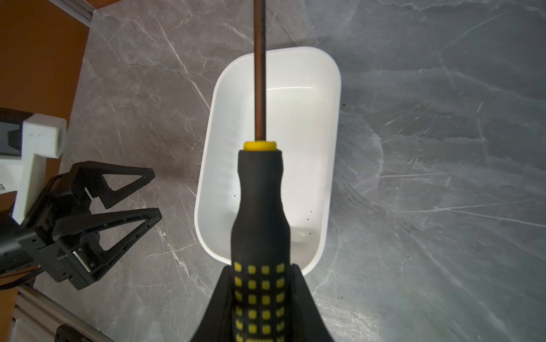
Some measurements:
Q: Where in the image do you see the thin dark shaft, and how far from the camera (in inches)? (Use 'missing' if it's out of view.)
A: (260, 97), 3.4 inches
